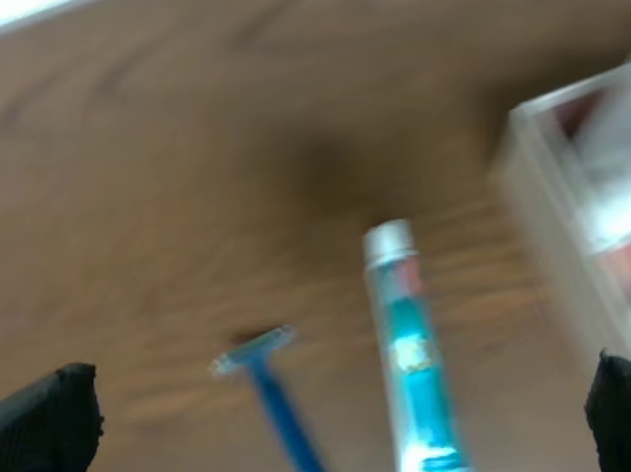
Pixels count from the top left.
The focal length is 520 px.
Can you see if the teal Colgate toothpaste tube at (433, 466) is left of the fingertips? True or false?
false
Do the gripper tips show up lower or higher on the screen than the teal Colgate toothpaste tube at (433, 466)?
higher
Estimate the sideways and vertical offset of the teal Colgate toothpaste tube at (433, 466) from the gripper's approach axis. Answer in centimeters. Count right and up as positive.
[5.3, -17.0]
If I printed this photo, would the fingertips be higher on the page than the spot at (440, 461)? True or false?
true
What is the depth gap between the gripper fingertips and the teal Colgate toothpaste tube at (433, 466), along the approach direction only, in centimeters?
11.1
